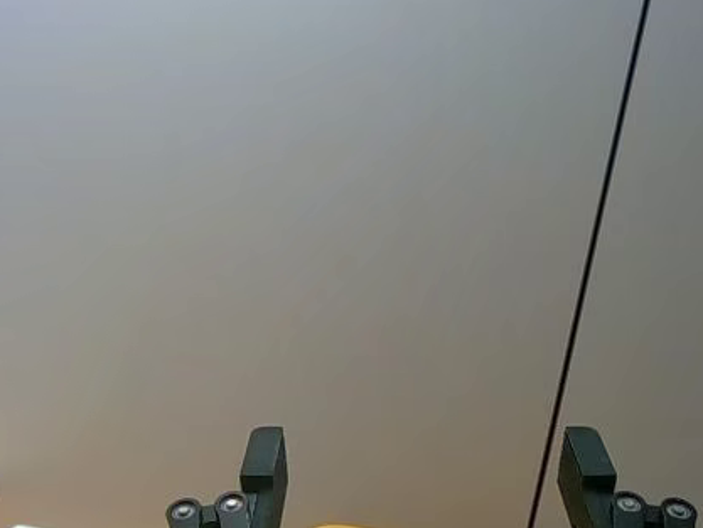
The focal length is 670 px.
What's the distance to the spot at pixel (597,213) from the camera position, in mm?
439 mm

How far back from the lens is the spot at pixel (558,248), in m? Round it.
0.44 m

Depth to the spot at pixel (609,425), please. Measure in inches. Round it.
17 in

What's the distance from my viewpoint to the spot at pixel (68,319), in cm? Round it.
50 cm

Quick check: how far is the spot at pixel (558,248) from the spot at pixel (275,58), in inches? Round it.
9 in

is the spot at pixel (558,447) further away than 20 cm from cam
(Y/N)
Y

